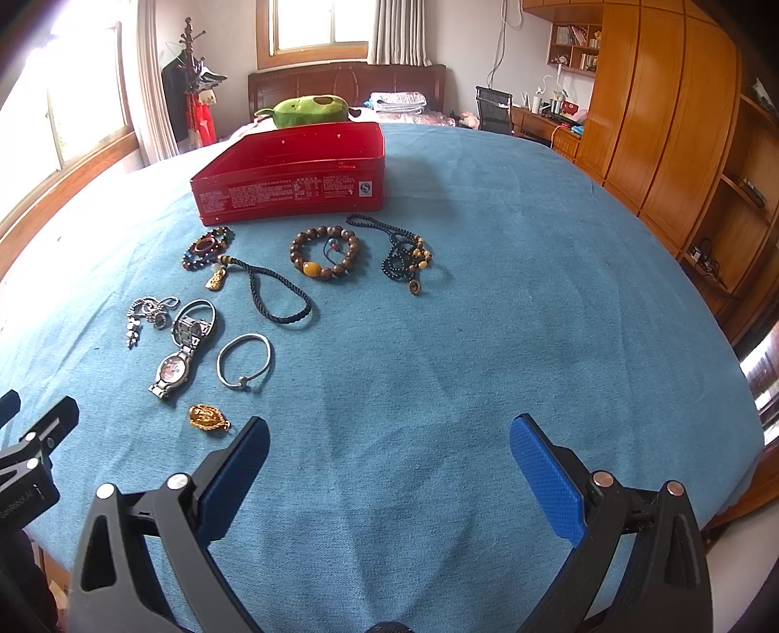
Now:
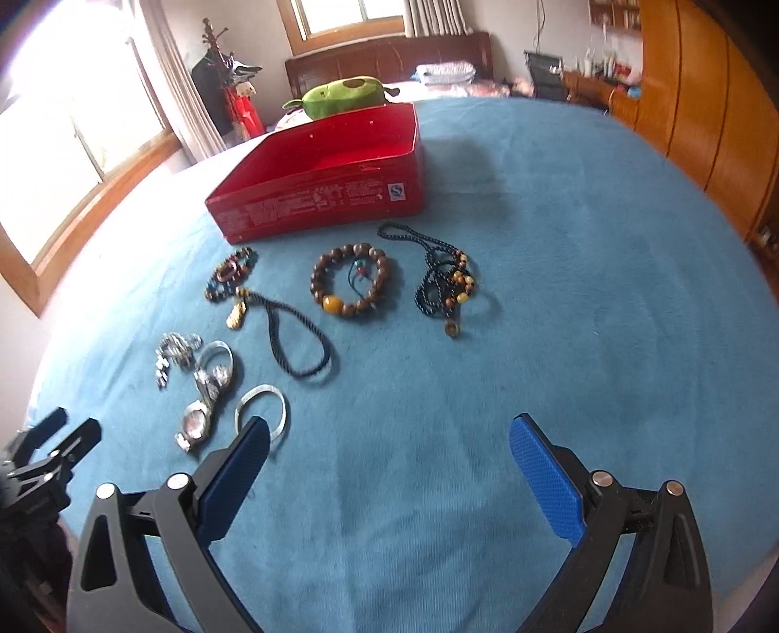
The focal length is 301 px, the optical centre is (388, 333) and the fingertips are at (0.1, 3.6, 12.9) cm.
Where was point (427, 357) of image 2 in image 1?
[395, 308]
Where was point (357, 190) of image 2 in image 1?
[332, 184]
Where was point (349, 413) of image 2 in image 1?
[331, 351]
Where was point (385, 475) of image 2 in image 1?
[369, 399]
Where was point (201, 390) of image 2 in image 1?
[179, 343]
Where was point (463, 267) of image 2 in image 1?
[421, 246]
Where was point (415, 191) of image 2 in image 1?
[379, 190]
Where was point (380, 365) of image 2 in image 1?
[355, 315]
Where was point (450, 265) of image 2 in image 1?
[410, 244]
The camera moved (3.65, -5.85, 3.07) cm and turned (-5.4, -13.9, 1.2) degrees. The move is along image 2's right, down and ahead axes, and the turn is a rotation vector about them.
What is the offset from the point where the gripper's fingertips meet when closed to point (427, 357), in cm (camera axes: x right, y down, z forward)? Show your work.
Match in image 1: (395, 308)
Lens distortion: small
Without the rotation = (395, 308) rotated by (5.4, 13.9, -1.2) degrees = (470, 277)
Disparity in y = 277 - 357 = -80 px
Pixels from centre = 277 - 333 = -56 px
Depth = (focal length * move down - pixels from centre * move ahead) / disparity = (301 * (-5.85) - (-56) * 3.07) / (-80) = (-1760.85 - (-171.92)) / (-80) = -1588.93 / (-80) = 19.9 cm
Right of the camera = (x - centre x) * depth / focal length = (427 - 388) * 19.9 / 301 = 2.6 cm
Down from the camera = (y - centre y) * depth / focal length = (357 - 333) * 19.9 / 301 = 1.6 cm
Offset = (right, down, depth) - fingertips = (2.6, 1.6, 19.9) - (0.1, 3.6, 12.9) = (2.5, -2.0, 7.0) cm
Between the fingers? no
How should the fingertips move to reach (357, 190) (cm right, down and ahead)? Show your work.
Match in image 1: (332, 184)
Lens distortion: too large to triangulate
Depth by eye: about 26.4 cm
Right of the camera: about -3.0 cm
Down from the camera: about -13.7 cm
Offset = (right, down, depth) - fingertips = (-3.0, -13.7, 26.4) - (0.1, 3.6, 12.9) = (-3.1, -17.3, 13.5) cm
Between the fingers? no
